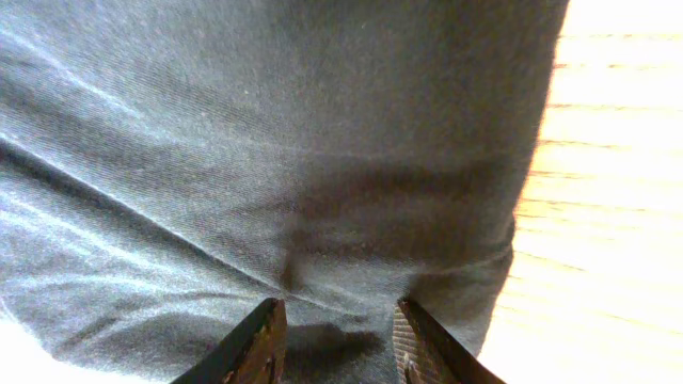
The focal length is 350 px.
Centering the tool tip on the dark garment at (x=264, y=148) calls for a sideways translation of 0.9 inches to the left.
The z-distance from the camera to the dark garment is 4.0 inches.
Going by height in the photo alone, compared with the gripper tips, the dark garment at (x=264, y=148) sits higher.
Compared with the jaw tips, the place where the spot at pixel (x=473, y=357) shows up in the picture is lower.
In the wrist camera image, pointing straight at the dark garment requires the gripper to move up.
